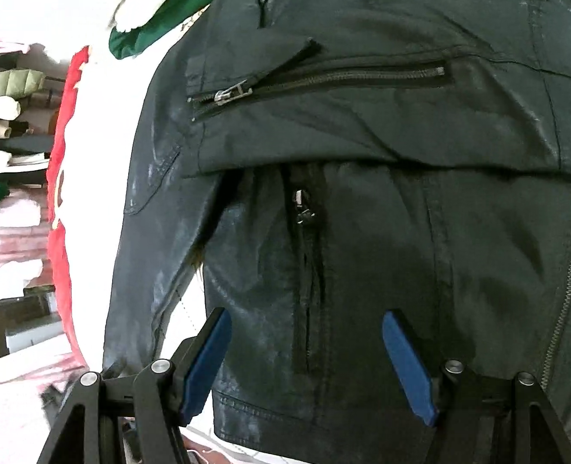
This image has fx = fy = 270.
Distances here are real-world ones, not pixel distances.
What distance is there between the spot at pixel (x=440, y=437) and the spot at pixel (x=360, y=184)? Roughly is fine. about 13 centimetres
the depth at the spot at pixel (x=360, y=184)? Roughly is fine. about 14 centimetres
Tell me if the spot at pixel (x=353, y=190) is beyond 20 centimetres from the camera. nope
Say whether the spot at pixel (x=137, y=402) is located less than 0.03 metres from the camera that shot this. nope
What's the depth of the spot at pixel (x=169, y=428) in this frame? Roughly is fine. about 5 centimetres
